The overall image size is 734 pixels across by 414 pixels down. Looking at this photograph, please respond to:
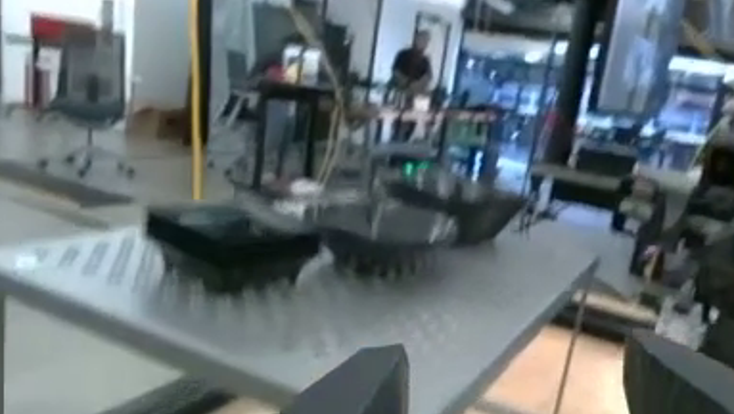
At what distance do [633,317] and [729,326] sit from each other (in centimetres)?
12.7

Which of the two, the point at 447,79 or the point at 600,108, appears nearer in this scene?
the point at 600,108

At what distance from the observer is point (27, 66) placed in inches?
195.75

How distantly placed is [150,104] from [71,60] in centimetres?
59.3

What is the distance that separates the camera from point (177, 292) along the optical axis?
283 mm

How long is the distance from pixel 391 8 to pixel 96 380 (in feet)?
10.707

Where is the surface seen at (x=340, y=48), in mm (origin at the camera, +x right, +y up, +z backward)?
(-169, 1113, -4531)

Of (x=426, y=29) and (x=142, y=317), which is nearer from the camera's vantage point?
(x=142, y=317)

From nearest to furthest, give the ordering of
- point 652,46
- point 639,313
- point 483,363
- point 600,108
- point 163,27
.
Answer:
1. point 483,363
2. point 639,313
3. point 600,108
4. point 652,46
5. point 163,27

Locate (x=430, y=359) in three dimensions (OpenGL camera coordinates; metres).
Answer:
(0.025, -0.060, -0.239)

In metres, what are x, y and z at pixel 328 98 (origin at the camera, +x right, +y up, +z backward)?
(-0.256, 0.777, -4.628)

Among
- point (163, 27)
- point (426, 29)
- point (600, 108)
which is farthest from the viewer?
point (163, 27)

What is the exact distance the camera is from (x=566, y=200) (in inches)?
47.07

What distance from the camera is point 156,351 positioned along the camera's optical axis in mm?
245

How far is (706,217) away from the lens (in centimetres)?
50.5

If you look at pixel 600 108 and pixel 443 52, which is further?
pixel 443 52

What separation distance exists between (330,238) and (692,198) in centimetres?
35.4

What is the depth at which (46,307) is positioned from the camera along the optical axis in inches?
10.84

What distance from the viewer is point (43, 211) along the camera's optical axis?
3.752 metres

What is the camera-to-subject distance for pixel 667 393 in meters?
0.081

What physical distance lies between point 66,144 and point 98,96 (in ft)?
1.848

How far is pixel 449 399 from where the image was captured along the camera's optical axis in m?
0.213

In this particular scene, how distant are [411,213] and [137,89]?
5193mm
